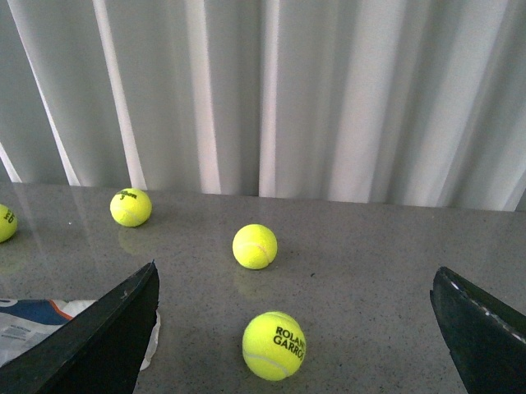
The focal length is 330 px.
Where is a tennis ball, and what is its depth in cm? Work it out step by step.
Location: (274, 345)
Edges: (258, 316), (288, 375)
Span in the image = sqrt((288 - 258)^2 + (375 - 316)^2) = 66 px
True span ≈ 6.5 cm
Distance from the camera = focal length * true span / span in the image = 330 * 6.5 / 66 = 32.5 cm
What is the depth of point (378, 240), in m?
0.580
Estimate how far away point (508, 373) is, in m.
0.073
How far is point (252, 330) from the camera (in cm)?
34.2
